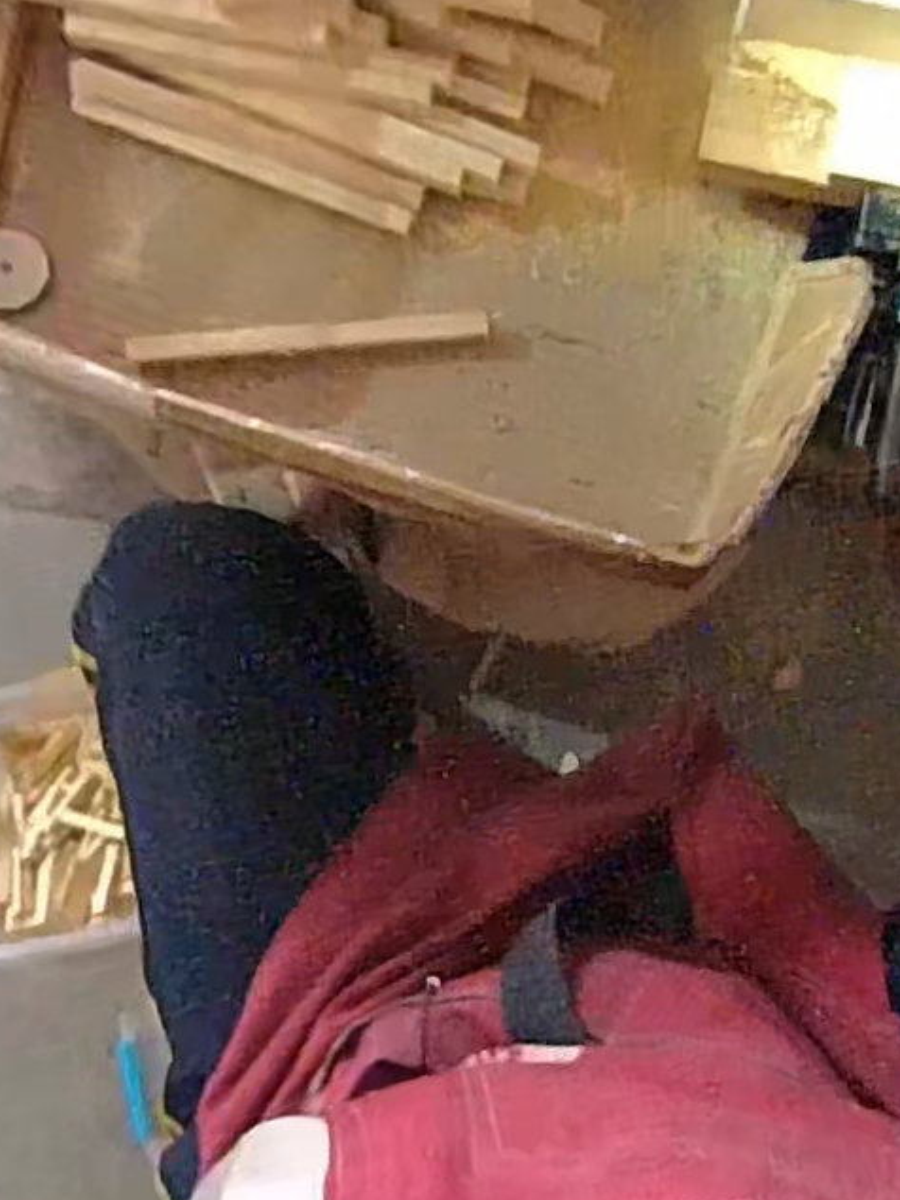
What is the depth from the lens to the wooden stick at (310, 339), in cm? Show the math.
Edge pixels: (125, 355), (494, 328)
Physical span across the line of sight ≈ 16.8 cm
Apparent span = √((494 − 125)² + (355 − 328)²) = 370 px
Focal length ≈ 1110 px
Distance = focal length × physical span / apparent span = 1110 × 16.8 / 370 = 50.4 cm
